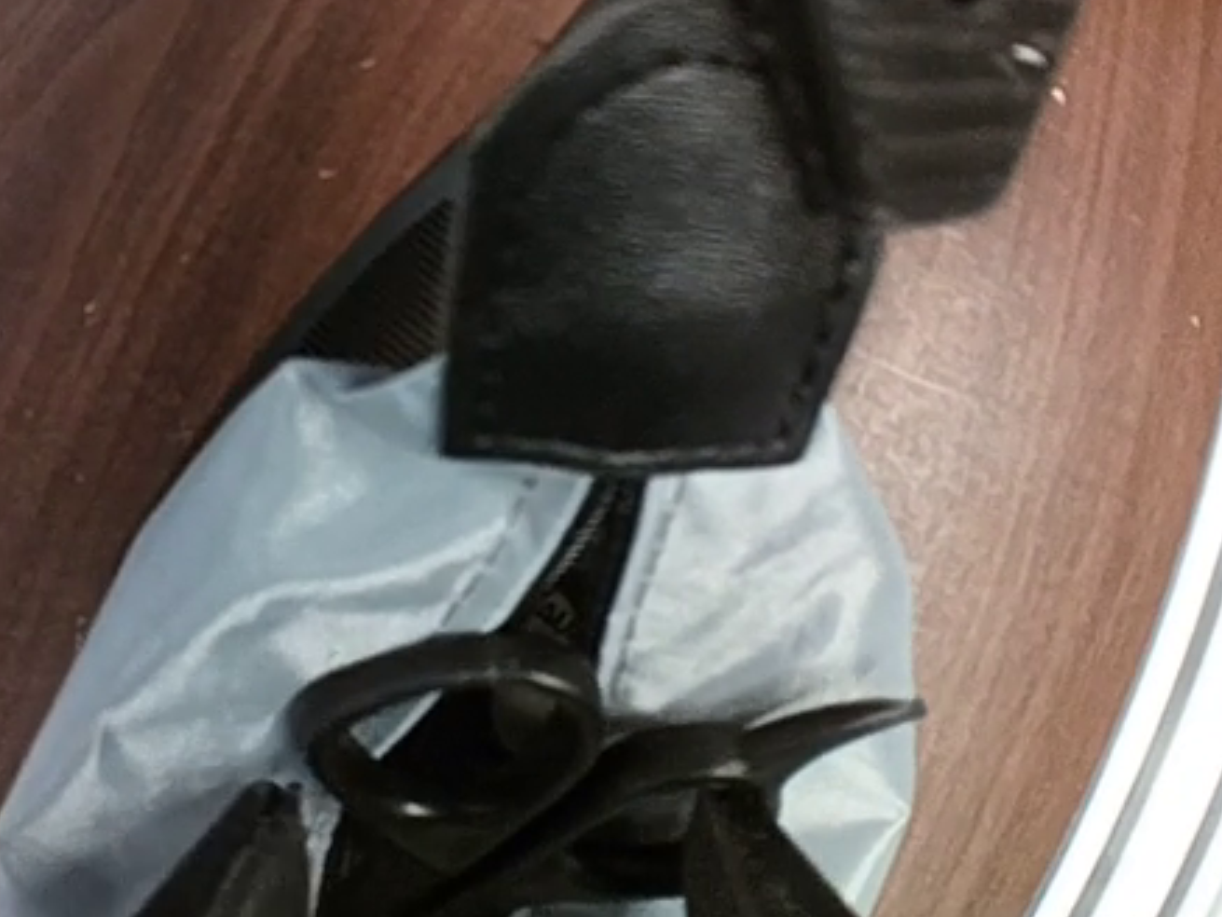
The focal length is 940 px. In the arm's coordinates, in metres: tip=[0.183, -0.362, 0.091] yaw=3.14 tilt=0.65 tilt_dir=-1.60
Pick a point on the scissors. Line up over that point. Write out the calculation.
Scissors: pixel (566, 809)
Going straight down, the gripper lands at: (499, 834)
Gap right in the image ≈ 0.006 m
Gap up in the image ≈ 0.005 m
Image right, in the arm's axes = (cos(yaw), sin(yaw)) = (cos(3.14), sin(3.14)) = (-1.000, 0.002)
Image up, in the arm's axes = (-sin(yaw), cos(yaw)) = (-0.002, -1.000)
Move = gap right · image right + gap up · image up = 0.006 · (-1.000, 0.002) + 0.005 · (-0.002, -1.000) = (-0.006, -0.005) m
Target = tip + move = (0.183, -0.362) + (-0.006, -0.005) = (0.177, -0.367) m
Length of the move = √((-0.006)² + (-0.005)²) = 0.008 m
Lined up before the move (within 0.02 m)? 0.008 < 0.02, so yes
